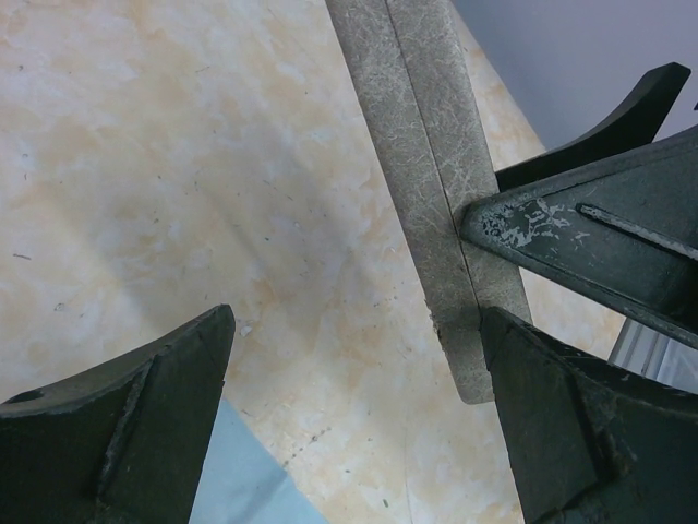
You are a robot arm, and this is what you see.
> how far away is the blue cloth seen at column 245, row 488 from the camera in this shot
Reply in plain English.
The blue cloth seen at column 245, row 488 sits about 23.2 centimeters away.
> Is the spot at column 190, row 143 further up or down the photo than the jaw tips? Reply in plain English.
In the photo, the spot at column 190, row 143 appears further up.
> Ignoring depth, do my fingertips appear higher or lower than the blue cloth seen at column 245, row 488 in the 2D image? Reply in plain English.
The fingertips are higher in the 2D image.
